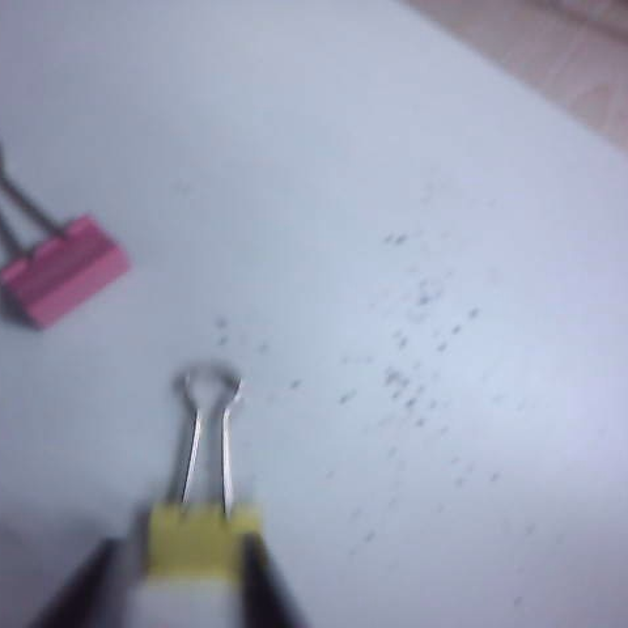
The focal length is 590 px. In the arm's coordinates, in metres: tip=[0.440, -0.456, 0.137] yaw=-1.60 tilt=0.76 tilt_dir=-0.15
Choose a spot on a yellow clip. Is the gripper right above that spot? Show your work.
Yellow clip: at (203, 538)
Where the gripper would land: (179, 529)
Error right in the image ≈ 0.006 m
Error up in the image ≈ -0.002 m
Image right, in the arm's axes = (cos(yaw), sin(yaw)) = (cos(-1.60), sin(-1.60)) = (-0.029, -1.000)
Image up, in the arm's axes = (-sin(yaw), cos(yaw)) = (1.000, -0.029)
Move = error right × image right + error up × image up = 0.006 × (-0.029, -1.000) + (-0.002) × (1.000, -0.029) = (-0.002, -0.006) m
Goal = tip + move = (0.440, -0.456) + (-0.002, -0.006) = (0.438, -0.462) m
Length of the move = √((-0.002)² + (-0.006)²) = 0.006 m
Lined up (within 0.02 m)? 0.006 < 0.02, so yes
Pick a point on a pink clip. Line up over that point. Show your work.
Pink clip: at (58, 270)
Where the gripper would land: (179, 529)
Error right in the image ≈ -0.030 m
Error up in the image ≈ 0.056 m
Image right, in the arm's axes = (cos(yaw), sin(yaw)) = (cos(-1.60), sin(-1.60)) = (-0.029, -1.000)
Image up, in the arm's axes = (-sin(yaw), cos(yaw)) = (1.000, -0.029)
Move = error right × image right + error up × image up = -0.030 × (-0.029, -1.000) + 0.056 × (1.000, -0.029) = (0.057, 0.028) m
Goal = tip + move = (0.440, -0.456) + (0.057, 0.028) = (0.497, -0.428) m
Length of the move = √(0.057² + 0.028²) = 0.064 m
Lined up before moving (within 0.02 m)? 0.064 ≥ 0.02, so no
